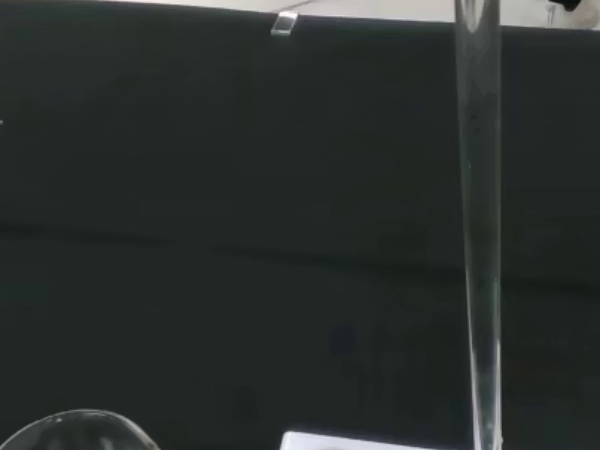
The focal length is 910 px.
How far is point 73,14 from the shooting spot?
2.866 ft

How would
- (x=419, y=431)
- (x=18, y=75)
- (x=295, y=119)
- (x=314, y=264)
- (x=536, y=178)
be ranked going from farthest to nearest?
(x=18, y=75) → (x=295, y=119) → (x=536, y=178) → (x=314, y=264) → (x=419, y=431)

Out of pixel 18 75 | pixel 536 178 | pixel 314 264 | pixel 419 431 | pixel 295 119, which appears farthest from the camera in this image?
pixel 18 75

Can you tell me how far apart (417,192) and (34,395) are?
28.6cm

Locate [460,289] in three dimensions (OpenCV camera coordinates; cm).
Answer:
(10.0, 4.0, 56.1)

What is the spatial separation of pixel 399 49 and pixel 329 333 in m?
0.346

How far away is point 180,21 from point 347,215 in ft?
1.082

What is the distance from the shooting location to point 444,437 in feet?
1.563

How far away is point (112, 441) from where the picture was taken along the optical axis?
1.254ft

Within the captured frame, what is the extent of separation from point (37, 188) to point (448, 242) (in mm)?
294

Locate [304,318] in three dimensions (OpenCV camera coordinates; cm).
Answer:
(0.3, 5.6, 54.8)

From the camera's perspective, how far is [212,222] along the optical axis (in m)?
0.621

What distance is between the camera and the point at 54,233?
620mm

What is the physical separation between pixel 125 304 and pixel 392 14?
190.9 cm

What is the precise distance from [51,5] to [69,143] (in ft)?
0.814

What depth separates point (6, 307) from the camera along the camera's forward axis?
1.861ft

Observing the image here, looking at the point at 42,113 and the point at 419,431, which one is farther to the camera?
the point at 42,113

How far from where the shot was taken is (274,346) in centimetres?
53.1

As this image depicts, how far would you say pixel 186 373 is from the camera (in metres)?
0.519

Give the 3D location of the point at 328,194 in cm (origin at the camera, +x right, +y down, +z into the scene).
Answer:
(2.0, -2.2, 64.0)

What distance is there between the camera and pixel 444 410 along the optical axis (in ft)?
1.607

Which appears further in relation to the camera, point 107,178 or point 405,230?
point 107,178

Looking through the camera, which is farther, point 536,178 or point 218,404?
point 536,178
